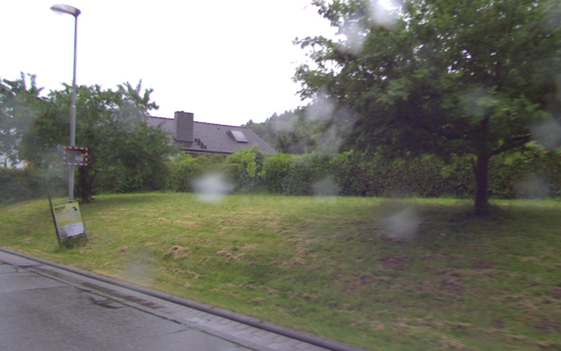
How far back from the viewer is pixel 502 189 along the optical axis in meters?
12.6

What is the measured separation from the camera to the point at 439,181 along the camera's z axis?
14159mm

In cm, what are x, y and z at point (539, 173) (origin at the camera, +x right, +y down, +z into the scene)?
(725, -4, 1177)

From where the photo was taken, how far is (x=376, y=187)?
15.9m

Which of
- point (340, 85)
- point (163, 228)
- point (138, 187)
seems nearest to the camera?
point (340, 85)

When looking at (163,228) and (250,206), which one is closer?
(163,228)

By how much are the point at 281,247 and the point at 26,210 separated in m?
19.3

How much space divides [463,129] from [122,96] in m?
16.3

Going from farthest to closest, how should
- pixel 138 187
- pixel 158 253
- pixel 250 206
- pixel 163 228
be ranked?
pixel 138 187 → pixel 250 206 → pixel 163 228 → pixel 158 253

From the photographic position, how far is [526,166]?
474 inches

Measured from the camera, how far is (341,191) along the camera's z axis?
672 inches

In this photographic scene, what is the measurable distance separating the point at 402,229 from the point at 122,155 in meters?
13.1

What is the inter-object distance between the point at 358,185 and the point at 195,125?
27844 mm

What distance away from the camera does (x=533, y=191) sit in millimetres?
11970

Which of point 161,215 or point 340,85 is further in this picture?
point 161,215

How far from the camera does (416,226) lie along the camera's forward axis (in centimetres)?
756

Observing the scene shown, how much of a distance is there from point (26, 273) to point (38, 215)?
12.3 m

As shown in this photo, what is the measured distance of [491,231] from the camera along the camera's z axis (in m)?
6.65

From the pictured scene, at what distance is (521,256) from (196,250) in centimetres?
616

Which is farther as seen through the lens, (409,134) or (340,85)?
(409,134)

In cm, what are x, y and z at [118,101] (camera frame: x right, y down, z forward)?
(-674, -299, 1933)

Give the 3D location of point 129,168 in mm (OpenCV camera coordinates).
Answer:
(-7042, -331, 21686)

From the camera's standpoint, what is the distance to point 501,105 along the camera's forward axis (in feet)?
20.2
